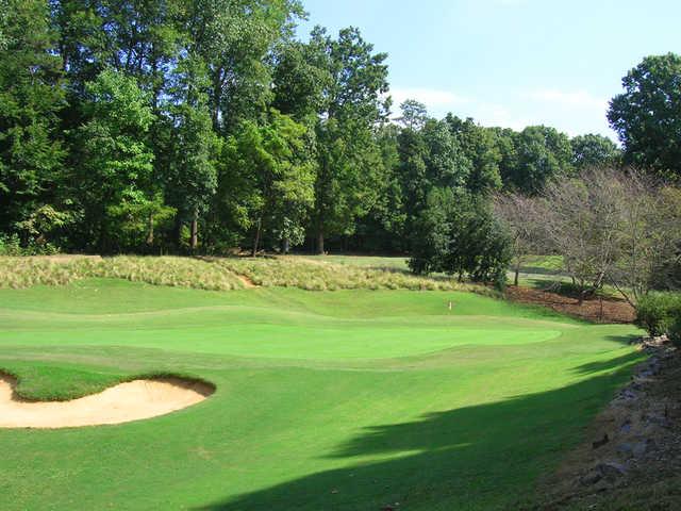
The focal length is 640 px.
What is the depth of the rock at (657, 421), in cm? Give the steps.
Edges: (640, 420), (671, 422)
Actual span ≈ 38.3 cm
Span in pixels = √((671 − 640)² + (422 − 420)²) = 31 px
Depth = focal length × actual span ÷ span in pixels = 640 × 38.3 ÷ 31 = 790.7 cm
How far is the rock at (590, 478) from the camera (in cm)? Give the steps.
Edges: (580, 484), (601, 474)
Actual span ≈ 22.6 cm
Span in pixels = √((601 − 580)² + (484 − 474)²) = 23 px
Depth = focal length × actual span ÷ span in pixels = 640 × 22.6 ÷ 23 = 628.9 cm
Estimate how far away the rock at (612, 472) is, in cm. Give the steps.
Edges: (595, 470), (625, 470)
Actual span ≈ 29.5 cm
Span in pixels = 625 − 595 = 30 px
Depth = focal length × actual span ÷ span in pixels = 640 × 29.5 ÷ 30 = 629.3 cm
